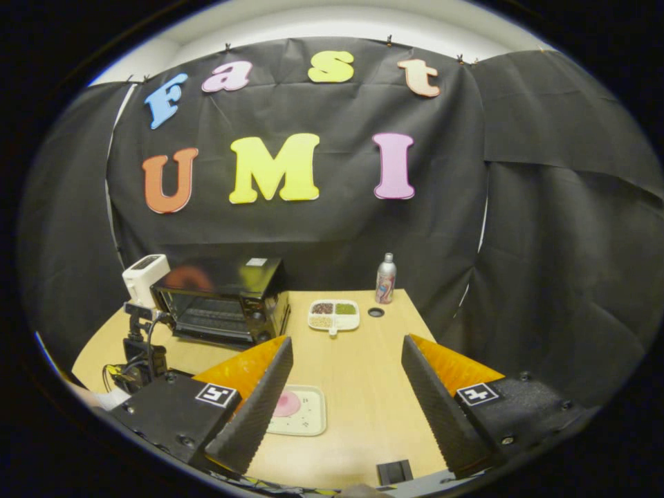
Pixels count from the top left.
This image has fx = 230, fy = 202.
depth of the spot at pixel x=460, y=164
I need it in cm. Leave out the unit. 76.4
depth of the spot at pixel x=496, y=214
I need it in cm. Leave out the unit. 73.5
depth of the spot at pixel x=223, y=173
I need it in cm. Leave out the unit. 76.2
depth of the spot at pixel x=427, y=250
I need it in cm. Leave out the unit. 87.4
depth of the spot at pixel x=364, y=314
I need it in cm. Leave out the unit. 66.3
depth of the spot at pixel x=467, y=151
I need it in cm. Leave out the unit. 74.4
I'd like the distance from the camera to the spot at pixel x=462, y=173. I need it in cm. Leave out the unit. 77.5
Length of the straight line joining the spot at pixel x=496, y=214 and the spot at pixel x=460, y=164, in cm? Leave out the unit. 28.9
